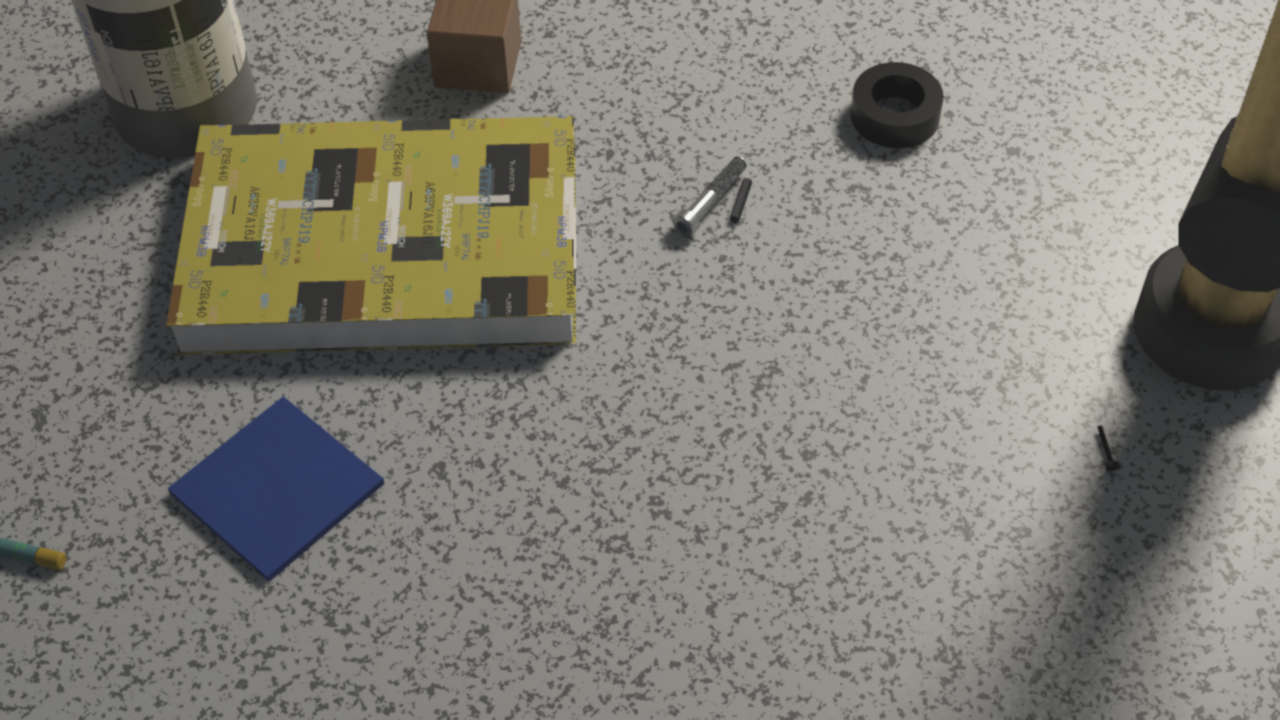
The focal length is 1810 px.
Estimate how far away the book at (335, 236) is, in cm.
101.1
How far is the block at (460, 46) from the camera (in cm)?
111.4
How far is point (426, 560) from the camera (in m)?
0.91
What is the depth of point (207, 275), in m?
0.99
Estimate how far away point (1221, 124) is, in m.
1.09
